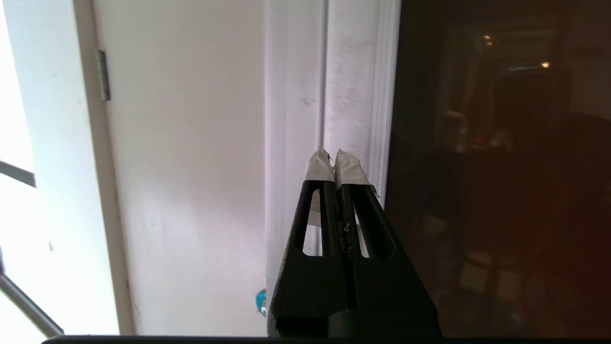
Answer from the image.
<question>Okay, how far behind the surface at <141, 196> does the surface at <72, 182> sit? In metres, please. Just the number.</question>
<answer>0.114</answer>
<question>How far is the hinge at <101, 75> from where the picture was taken? In metres, please. Just the number.</question>
<answer>0.667</answer>
<question>Is the surface at <155, 76> more remote from the camera than the surface at <55, 35>?</question>
<answer>no</answer>
